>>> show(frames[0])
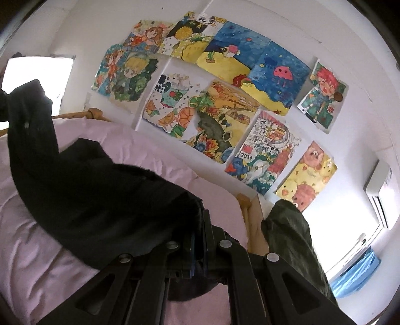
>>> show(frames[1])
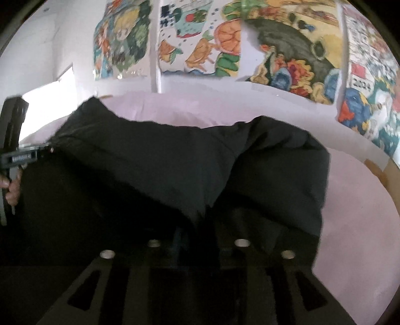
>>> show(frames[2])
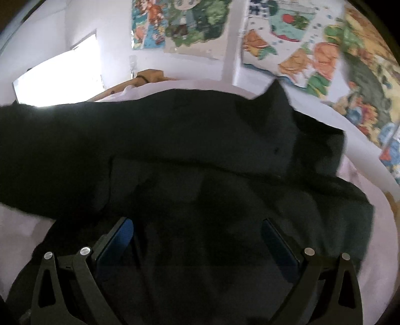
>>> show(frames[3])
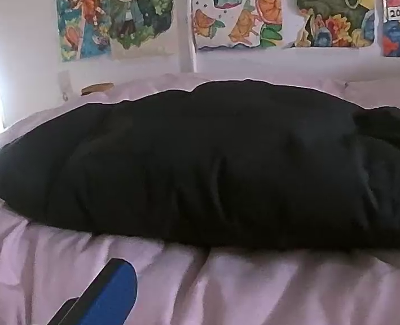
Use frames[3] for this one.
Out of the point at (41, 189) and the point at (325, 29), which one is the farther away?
My answer is the point at (325, 29).
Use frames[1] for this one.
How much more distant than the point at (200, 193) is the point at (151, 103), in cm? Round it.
19 cm farther.
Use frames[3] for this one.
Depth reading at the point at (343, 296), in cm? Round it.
21 cm.
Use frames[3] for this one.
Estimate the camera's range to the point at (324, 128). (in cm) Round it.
29 cm, roughly.
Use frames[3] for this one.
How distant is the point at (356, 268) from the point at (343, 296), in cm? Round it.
Roughly 3 cm.
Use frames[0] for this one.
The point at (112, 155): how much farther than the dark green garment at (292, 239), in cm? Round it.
By about 10 cm.
